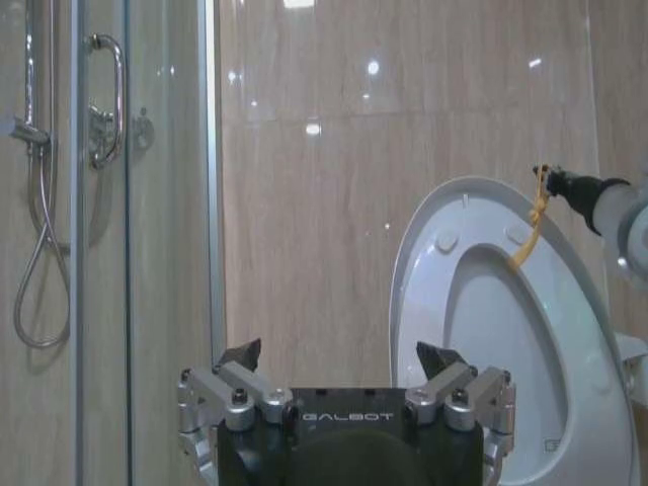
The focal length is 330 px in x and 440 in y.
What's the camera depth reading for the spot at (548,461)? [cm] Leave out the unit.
53.8

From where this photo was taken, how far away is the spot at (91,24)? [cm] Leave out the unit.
49.5

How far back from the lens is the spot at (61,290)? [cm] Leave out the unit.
88.6

